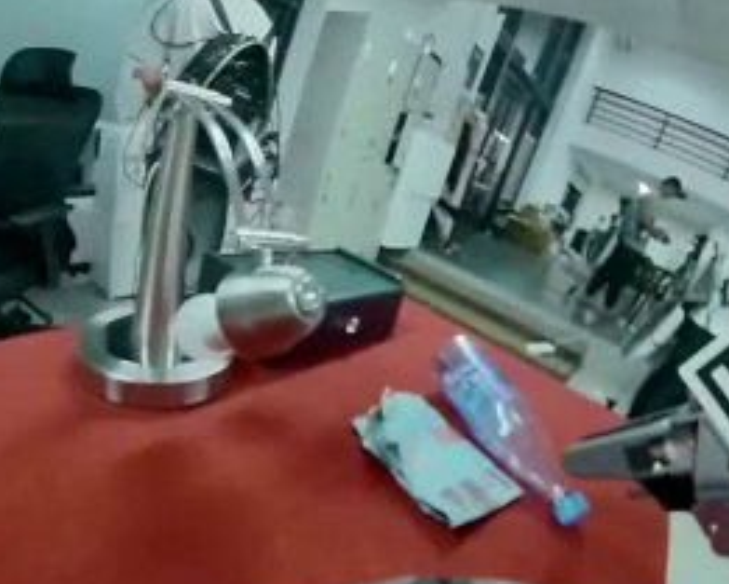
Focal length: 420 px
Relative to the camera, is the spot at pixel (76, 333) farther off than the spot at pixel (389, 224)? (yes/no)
No
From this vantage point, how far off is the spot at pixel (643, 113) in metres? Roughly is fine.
5.8
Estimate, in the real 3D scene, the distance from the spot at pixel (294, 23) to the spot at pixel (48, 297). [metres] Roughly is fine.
2.4
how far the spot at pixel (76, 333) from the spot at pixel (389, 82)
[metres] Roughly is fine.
3.0
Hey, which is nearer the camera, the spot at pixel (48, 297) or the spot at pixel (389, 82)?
spot at pixel (48, 297)
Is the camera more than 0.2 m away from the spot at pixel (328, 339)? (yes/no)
Yes
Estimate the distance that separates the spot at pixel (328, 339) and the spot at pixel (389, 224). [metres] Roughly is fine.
3.1
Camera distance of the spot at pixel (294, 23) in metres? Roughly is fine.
2.9
